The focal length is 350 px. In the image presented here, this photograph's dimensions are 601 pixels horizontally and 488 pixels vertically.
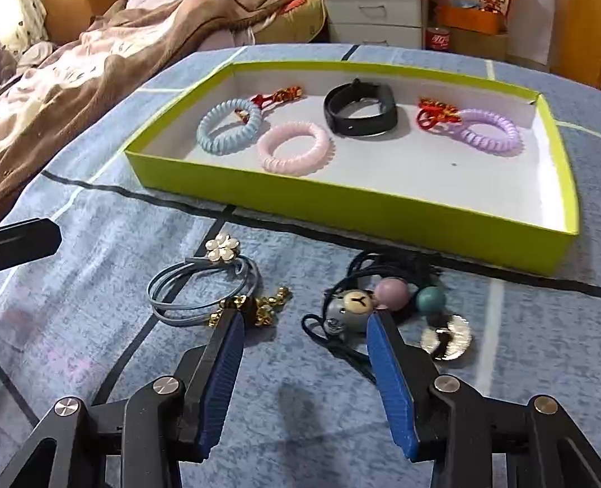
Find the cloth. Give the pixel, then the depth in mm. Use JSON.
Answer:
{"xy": [585, 361], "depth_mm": 109}

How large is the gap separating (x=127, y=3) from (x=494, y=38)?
6.696 feet

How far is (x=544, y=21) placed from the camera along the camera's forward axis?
106.2 cm

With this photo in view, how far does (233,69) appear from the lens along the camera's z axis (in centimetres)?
29.7

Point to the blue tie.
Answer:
(198, 288)

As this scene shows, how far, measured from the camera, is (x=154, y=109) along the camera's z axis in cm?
32.7

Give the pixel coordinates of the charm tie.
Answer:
[383, 305]

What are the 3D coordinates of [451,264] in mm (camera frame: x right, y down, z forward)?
(74, 10, 157)

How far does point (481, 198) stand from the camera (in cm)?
17.9

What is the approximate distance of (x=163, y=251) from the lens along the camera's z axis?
193 millimetres

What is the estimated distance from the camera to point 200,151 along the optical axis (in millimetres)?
254

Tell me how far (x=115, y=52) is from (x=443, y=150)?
3.747 feet

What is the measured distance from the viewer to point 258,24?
0.924 metres

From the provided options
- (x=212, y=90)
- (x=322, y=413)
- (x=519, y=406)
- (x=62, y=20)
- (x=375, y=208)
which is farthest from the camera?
(x=62, y=20)

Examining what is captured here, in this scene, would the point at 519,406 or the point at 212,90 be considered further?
the point at 212,90

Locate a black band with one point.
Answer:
(361,113)

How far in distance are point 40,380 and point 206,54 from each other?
0.448 m

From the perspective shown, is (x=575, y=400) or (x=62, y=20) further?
(x=62, y=20)

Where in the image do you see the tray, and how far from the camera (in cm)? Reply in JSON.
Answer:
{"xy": [361, 207], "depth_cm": 16.0}

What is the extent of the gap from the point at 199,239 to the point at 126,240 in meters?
0.055

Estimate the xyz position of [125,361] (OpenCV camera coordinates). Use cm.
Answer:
(-8.6, 5.9, 14.7)

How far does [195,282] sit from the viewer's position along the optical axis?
0.175 metres
